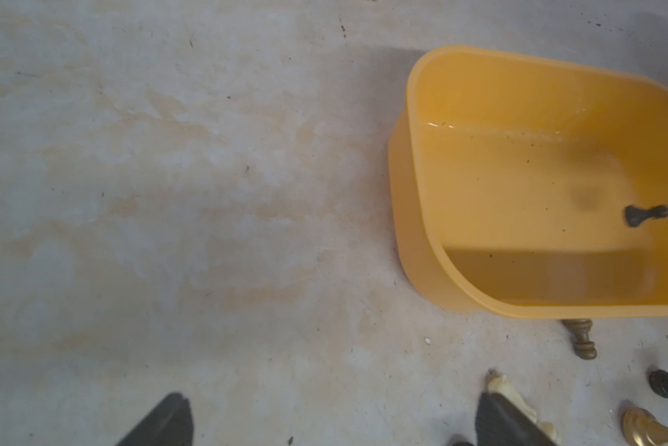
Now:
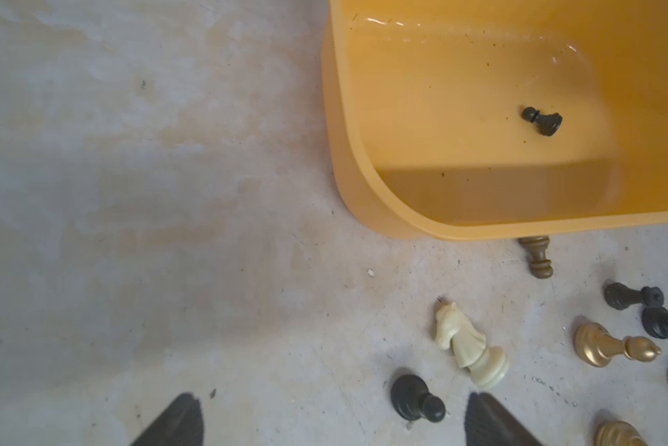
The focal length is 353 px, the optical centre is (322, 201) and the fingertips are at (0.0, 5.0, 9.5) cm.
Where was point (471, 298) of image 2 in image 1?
[519, 373]
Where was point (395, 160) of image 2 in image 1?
[453, 240]
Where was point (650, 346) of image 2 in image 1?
out of view
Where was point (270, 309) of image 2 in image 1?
[341, 367]
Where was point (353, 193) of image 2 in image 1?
[415, 267]
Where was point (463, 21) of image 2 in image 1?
[505, 125]
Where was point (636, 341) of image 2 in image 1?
out of view
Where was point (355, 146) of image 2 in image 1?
[426, 223]
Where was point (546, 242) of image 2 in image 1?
[589, 325]
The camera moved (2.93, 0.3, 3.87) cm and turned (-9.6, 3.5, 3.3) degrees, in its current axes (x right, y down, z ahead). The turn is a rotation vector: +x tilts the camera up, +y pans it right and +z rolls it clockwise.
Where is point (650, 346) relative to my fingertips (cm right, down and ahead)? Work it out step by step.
In image 1: out of view, so can't triangulate
Depth ≈ 19.3 cm
Right of the camera ≈ 18.0 cm
Down from the camera ≈ 7.4 cm
Offset = (right, down, depth) - fingertips = (18.0, 7.4, 19.3) - (0.0, 5.0, 9.5) = (18.0, 2.4, 9.8) cm
Would the fingertips close on that exact spot? no
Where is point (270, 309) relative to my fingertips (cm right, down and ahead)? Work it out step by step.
In image 1: (341, 367)
Lens distortion: small
Without the rotation = (341, 367) rotated by (9.6, -3.5, -3.3) degrees = (326, 299)
Parallax in x = 326 - 270 = 56 px
Pixels from centre = 326 - 322 = 4 px
Depth = (focal length · move right - pixels from centre · move ahead) / parallax = (353 · 2.93 - 4 · 3.87) / 56 = (1034.29 - 15.48) / 56 = 1018.81 / 56 = 18.2 cm
Right of the camera ≈ -2.7 cm
Down from the camera ≈ 5.3 cm
Offset = (right, down, depth) - fingertips = (-2.7, 5.3, 18.2) - (0.0, 5.0, 9.5) = (-2.7, 0.3, 8.7) cm
Would the fingertips close on that exact spot? no
